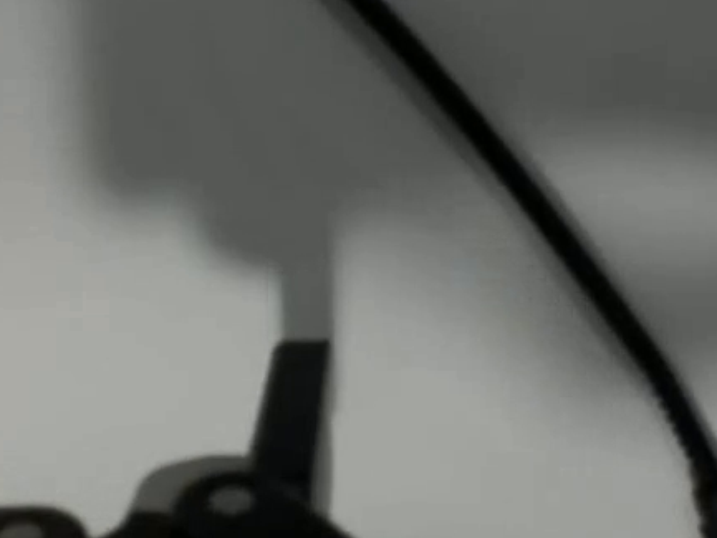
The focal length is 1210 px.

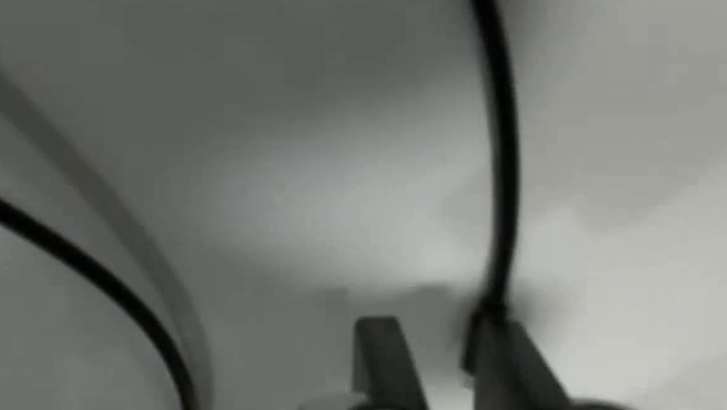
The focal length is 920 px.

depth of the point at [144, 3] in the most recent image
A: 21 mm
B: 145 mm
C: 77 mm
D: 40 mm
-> B
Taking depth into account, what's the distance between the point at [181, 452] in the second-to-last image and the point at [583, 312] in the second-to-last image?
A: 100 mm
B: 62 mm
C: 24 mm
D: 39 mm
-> B
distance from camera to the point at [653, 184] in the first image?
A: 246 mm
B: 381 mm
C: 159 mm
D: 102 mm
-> C
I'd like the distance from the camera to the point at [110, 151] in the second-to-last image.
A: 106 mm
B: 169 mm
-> B
